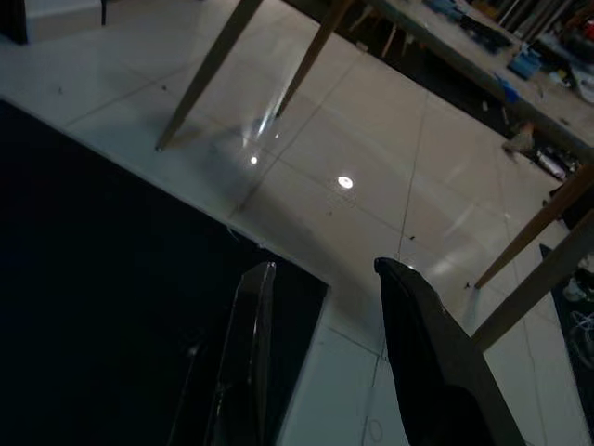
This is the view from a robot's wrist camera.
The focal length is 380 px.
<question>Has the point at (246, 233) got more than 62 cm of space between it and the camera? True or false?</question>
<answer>True</answer>
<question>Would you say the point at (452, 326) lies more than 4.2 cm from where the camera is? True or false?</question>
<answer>True</answer>
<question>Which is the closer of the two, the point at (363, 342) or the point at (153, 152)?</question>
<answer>point at (363, 342)</answer>
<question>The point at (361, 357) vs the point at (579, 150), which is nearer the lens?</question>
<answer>point at (579, 150)</answer>
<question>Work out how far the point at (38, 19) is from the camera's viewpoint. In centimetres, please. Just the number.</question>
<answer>116.3</answer>
